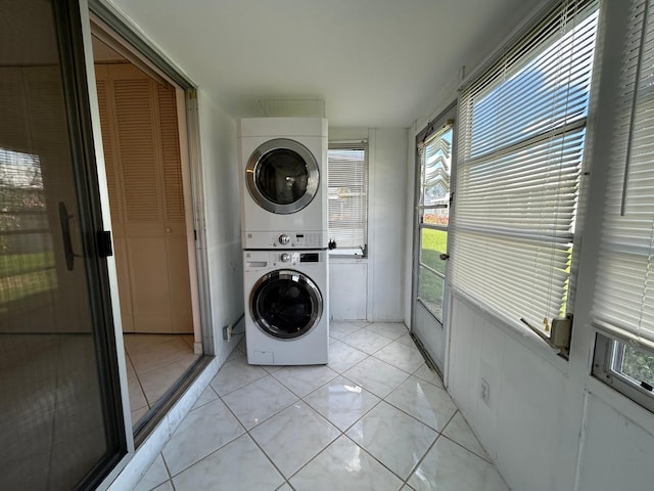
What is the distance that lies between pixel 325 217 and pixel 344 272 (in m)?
1.05

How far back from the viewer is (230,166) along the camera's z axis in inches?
92.0

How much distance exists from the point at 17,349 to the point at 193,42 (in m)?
1.55

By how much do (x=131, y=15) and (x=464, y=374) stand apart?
8.60 feet

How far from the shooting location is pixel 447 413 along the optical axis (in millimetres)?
1568

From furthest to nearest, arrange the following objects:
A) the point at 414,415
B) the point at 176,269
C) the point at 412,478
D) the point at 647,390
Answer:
1. the point at 176,269
2. the point at 414,415
3. the point at 412,478
4. the point at 647,390

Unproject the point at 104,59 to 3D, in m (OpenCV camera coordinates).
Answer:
(-1.83, -1.53, 2.02)

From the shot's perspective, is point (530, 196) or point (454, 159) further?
point (454, 159)

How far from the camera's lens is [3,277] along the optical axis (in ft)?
2.40

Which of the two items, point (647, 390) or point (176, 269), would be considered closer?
point (647, 390)

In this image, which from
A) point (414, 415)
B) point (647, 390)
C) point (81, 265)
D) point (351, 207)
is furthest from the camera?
point (351, 207)

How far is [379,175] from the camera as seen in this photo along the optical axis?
2.69 m

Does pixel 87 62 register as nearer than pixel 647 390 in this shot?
No

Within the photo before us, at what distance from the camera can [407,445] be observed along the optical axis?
1355 millimetres

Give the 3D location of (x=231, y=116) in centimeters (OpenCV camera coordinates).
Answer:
(-91, -123, 234)

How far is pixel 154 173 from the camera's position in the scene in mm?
2215

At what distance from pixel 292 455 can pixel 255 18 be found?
2187 mm

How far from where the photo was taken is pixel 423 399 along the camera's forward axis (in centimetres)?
170

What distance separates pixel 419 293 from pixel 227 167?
2.23 meters

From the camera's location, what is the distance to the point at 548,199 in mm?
942

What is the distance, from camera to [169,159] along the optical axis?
2.20 metres

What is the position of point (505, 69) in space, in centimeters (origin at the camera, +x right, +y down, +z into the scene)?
(86, -85, 119)

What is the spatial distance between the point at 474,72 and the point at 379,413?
2144mm
